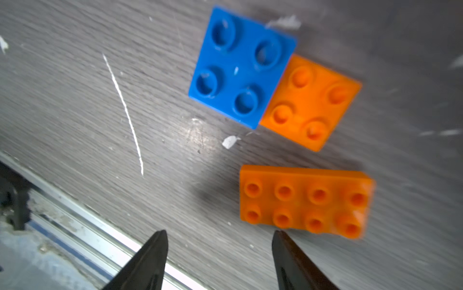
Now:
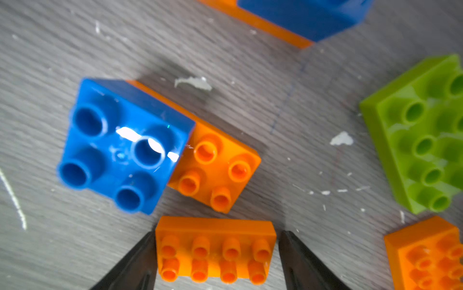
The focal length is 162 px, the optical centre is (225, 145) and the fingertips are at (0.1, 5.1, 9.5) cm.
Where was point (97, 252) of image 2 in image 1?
[190, 198]
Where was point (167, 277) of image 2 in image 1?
[250, 217]
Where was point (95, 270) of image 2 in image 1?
[186, 215]
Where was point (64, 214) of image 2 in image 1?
[169, 161]
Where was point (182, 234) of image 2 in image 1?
[265, 176]
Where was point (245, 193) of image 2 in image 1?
[334, 135]
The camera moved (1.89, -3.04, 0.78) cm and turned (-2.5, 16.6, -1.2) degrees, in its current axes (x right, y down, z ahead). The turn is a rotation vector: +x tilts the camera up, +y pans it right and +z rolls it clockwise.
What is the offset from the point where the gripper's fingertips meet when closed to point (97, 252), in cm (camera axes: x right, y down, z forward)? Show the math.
Match in image 1: (190, 198)
Lens distortion: small
Corrected for the turn = (190, 198) rotated by (2.5, -16.6, 1.2) degrees = (136, 195)
Disparity in y = 195 - 252 = -57 px
Pixels from centre = 195 - 145 = 50 px
Depth = (focal length * move down - pixels from centre * move ahead) / disparity = (162 * (-3.04) - 50 * 0.78) / (-57) = (-492.48 - 39) / (-57) = -531.48 / (-57) = 9.3 cm
Right of the camera ≈ -7.3 cm
Down from the camera ≈ 5.7 cm
From the fingertips = (right, down, depth) - fingertips = (-7.3, 5.7, 9.3) - (0.1, 5.1, 9.5) = (-7.4, 0.6, -0.2) cm
Between the fingers? no
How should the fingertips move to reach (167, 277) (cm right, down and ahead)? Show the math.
Match in image 1: (250, 217)
Lens distortion: small
Corrected for the turn = (250, 217) rotated by (2.5, -16.6, 1.2) degrees = (201, 209)
Disparity in y = 209 - 277 = -68 px
Pixels from centre = 209 - 145 = 64 px
Depth = (focal length * move down - pixels from centre * move ahead) / disparity = (162 * (-3.04) - 64 * 0.78) / (-68) = (-492.48 - 49.92) / (-68) = -542.4 / (-68) = 8.0 cm
Right of the camera ≈ -2.8 cm
Down from the camera ≈ 6.0 cm
From the fingertips = (right, down, depth) - fingertips = (-2.8, 6.0, 8.0) - (0.1, 5.1, 9.5) = (-2.9, 0.9, -1.5) cm
Between the fingers? maybe
